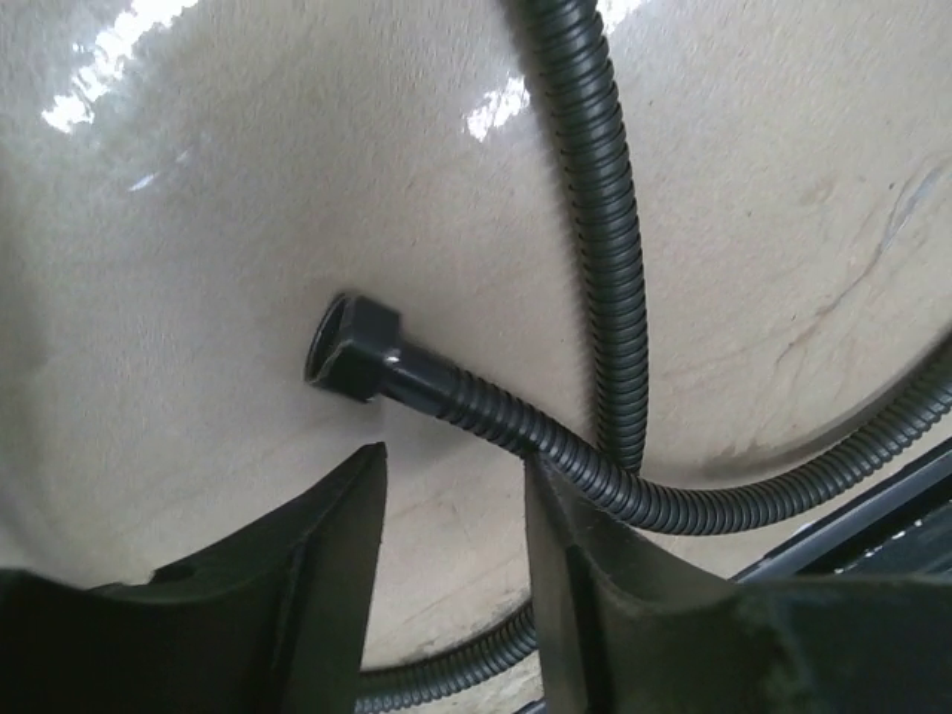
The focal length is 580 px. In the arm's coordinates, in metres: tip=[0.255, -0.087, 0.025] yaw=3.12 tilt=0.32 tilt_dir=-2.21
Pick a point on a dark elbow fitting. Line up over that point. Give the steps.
Dark elbow fitting: at (362, 357)
Spot straight below the gripper: (445, 422)
Gap right in the image ≈ -0.020 m
Gap up in the image ≈ 0.035 m
Image right, in the arm's axes = (cos(yaw), sin(yaw)) = (cos(3.12), sin(3.12)) = (-1.000, 0.022)
Image up, in the arm's axes = (-sin(yaw), cos(yaw)) = (-0.022, -1.000)
Move = gap right × image right + gap up × image up = -0.020 × (-1.000, 0.022) + 0.035 × (-0.022, -1.000) = (0.019, -0.035) m
Goal = tip + move = (0.255, -0.087) + (0.019, -0.035) = (0.274, -0.122) m
Length of the move = √(0.019² + (-0.035)²) = 0.040 m
Lined up before the move (within 0.02 m)? 0.040 ≥ 0.02, so no
